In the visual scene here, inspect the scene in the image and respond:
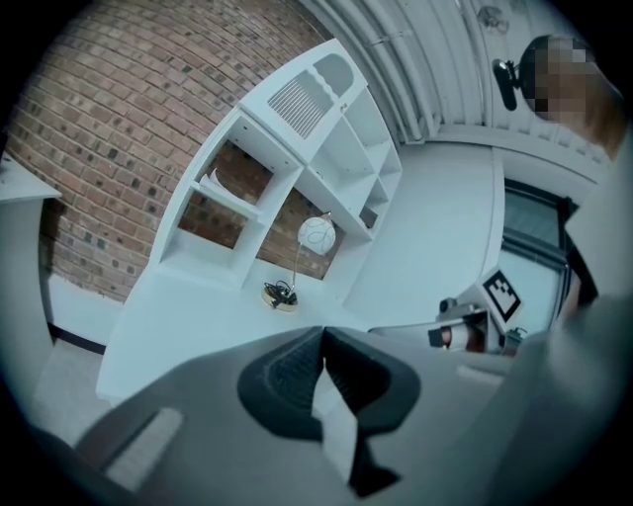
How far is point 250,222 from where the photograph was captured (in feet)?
1.925

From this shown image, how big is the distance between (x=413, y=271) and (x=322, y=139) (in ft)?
3.411

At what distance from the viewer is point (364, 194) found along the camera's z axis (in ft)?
2.665

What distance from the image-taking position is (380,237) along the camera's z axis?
49.29 inches

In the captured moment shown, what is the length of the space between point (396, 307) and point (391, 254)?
0.424 metres

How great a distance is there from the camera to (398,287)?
1.036 m

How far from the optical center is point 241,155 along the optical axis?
588 millimetres

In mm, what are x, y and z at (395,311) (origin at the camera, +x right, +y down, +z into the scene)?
(559, 436, 988)

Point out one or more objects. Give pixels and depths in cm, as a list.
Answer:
- book [224, 189]: 33.7 cm

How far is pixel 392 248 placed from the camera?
45.66 inches

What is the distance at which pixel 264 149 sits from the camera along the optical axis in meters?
0.463

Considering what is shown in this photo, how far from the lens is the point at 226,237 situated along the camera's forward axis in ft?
2.199

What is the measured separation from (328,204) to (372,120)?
24.94 inches

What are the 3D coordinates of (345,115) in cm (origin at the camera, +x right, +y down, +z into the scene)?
(16.9, -88.2, 74.4)

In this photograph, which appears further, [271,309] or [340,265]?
[340,265]

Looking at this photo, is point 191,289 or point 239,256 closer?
point 191,289

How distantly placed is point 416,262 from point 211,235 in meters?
1.325

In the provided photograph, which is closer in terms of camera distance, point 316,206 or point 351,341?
point 351,341
